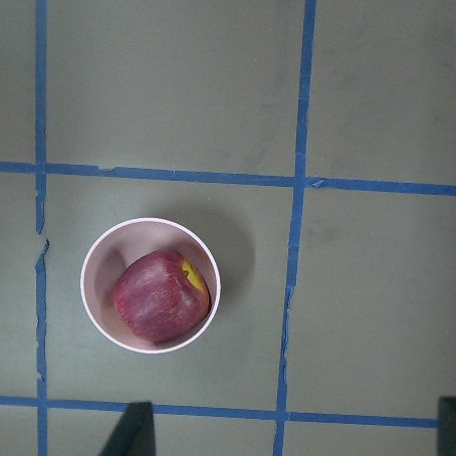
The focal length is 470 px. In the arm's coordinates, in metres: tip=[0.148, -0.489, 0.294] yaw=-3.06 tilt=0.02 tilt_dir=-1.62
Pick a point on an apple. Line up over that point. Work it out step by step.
Apple: at (161, 293)
Going straight down, the gripper lands at: (272, 278)
Offset right in the picture ≈ -0.093 m
Offset up in the picture ≈ 0.000 m
Picture right, in the arm's axes = (cos(yaw), sin(yaw)) = (cos(-3.06), sin(-3.06)) = (-0.997, -0.082)
Picture up, in the arm's axes = (-sin(yaw), cos(yaw)) = (0.082, -0.997)
Move = offset right × picture right + offset up × picture up = -0.093 × (-0.997, -0.082) + 0.000 × (0.082, -0.997) = (0.093, 0.008) m
New position = tip + move = (0.148, -0.489) + (0.093, 0.008) = (0.241, -0.481) m
Length of the move = √(0.093² + 0.008²) = 0.093 m
Already lined up (within 0.02 m)? 0.093 ≥ 0.02, so no
